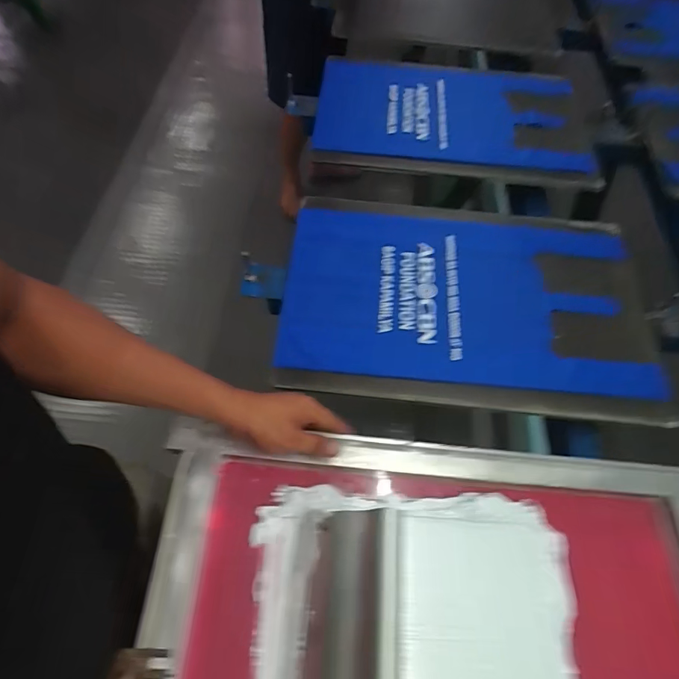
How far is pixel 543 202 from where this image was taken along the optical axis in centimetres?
92.0

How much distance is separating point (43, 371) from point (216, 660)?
0.32 metres

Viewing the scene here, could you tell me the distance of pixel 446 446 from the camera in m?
0.52

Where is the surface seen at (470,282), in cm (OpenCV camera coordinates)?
(22.3, -9.6, 73.2)

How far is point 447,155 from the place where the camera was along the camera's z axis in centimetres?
91.0

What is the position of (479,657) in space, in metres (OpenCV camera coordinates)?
(0.144, 0.328, 0.436)

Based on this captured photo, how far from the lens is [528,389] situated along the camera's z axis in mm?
633

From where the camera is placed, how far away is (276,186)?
1.91 metres

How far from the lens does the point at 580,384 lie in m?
0.64

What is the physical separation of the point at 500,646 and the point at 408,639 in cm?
9.6

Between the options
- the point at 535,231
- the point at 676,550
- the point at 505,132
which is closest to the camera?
the point at 676,550

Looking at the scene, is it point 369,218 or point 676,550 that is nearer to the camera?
point 676,550

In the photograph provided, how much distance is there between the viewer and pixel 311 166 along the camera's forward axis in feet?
5.85

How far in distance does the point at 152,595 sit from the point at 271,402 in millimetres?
228

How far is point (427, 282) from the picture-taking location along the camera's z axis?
0.73 m

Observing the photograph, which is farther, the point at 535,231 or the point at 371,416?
the point at 535,231

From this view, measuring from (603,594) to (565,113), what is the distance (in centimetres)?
99.6

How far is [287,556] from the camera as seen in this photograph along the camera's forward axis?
45.6cm

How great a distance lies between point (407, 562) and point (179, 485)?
26.8 centimetres

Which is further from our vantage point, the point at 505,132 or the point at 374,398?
the point at 505,132

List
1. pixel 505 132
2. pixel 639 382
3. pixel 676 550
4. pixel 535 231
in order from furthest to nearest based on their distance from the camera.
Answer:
pixel 505 132 > pixel 535 231 > pixel 639 382 > pixel 676 550

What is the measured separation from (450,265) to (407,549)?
467mm

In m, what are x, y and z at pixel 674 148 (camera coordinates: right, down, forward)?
(0.732, -0.418, 0.956)
